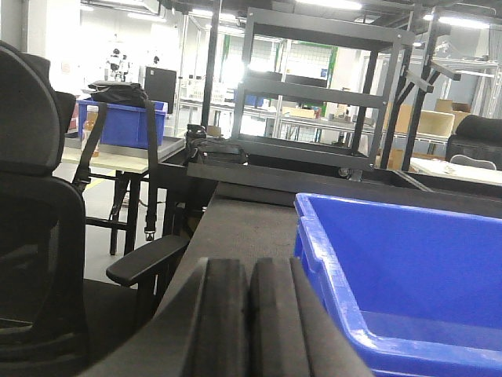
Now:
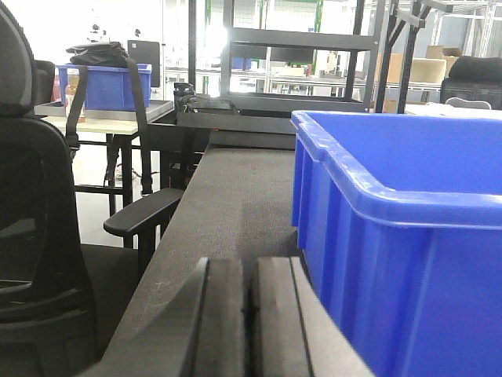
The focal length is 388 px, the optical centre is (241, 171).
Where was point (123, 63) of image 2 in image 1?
[141, 103]
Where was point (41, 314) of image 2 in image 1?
[37, 356]
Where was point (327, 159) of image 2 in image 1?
[322, 273]
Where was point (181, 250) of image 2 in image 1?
hidden
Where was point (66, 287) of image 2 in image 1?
[64, 330]
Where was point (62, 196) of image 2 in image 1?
[71, 245]
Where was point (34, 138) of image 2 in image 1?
[53, 190]
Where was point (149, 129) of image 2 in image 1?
[159, 168]
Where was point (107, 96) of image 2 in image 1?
[122, 133]
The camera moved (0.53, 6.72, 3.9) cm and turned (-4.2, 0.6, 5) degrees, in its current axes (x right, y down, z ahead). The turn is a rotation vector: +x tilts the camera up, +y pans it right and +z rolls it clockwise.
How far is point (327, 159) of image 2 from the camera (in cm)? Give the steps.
Same point in image 1: (322, 273)
Lens distortion: small
With the camera's turn undone = (322, 273) rotated by (4.2, -0.6, -5) degrees = (324, 236)
Disparity in y = 236 - 159 = 77 px
Pixels from centre = 236 - 171 = 65 px
Depth = (focal length * move down - pixels from centre * move ahead) / disparity = (388 * 6.72 - 65 * 3.9) / 77 = (2607.36 - 253.5) / 77 = 2353.86 / 77 = 30.6 cm
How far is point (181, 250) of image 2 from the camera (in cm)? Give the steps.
Same point in image 1: hidden, so can't triangulate
Depth by eye: about 51.0 cm
